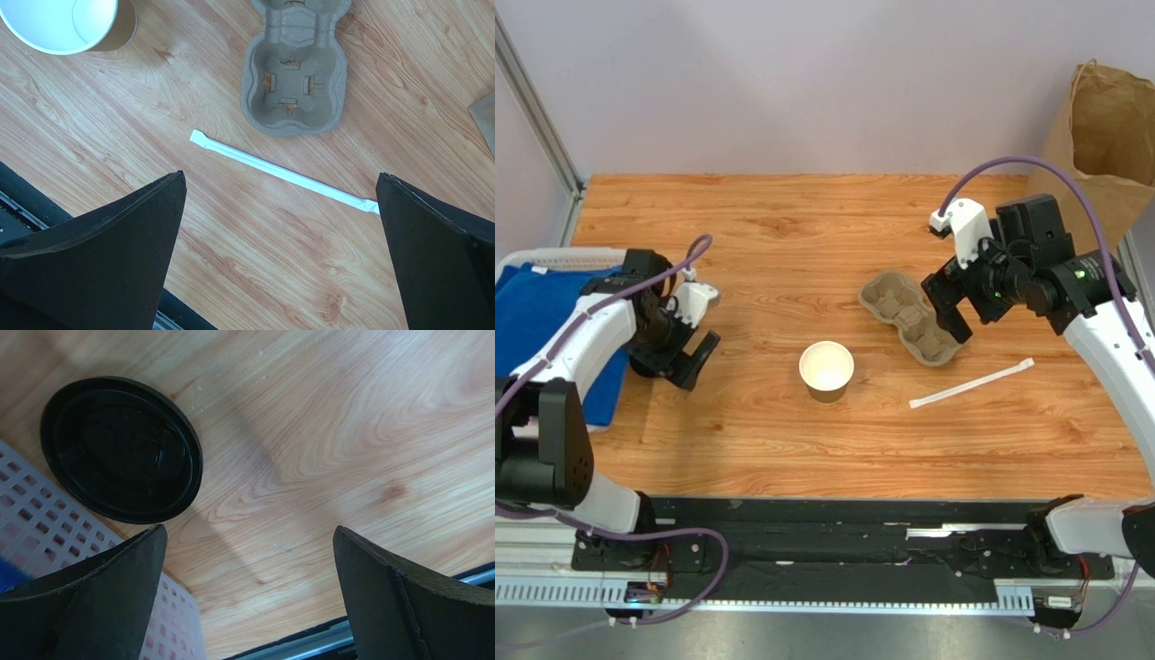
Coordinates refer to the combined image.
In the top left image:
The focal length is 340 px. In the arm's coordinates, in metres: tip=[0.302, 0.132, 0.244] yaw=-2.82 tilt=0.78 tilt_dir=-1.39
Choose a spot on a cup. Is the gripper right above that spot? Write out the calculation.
Cup: at (63, 3)
Spot straight below the gripper: (256, 135)
Error right in the image ~ -0.169 m
Error up in the image ~ 0.124 m
Image right, in the arm's axes = (cos(yaw), sin(yaw)) = (cos(-2.82), sin(-2.82)) = (-0.949, -0.316)
Image up, in the arm's axes = (-sin(yaw), cos(yaw)) = (0.316, -0.949)
Move = error right * image right + error up * image up = -0.169 * (-0.949, -0.316) + 0.124 * (0.316, -0.949) = (0.200, -0.064) m
Target = tip + move = (0.302, 0.132) + (0.200, -0.064) = (0.502, 0.068) m
Length of the move = sqrt(0.200**2 + (-0.064)**2) = 0.210 m
Lined up (within 0.02 m)? 0.210 >= 0.02, so no
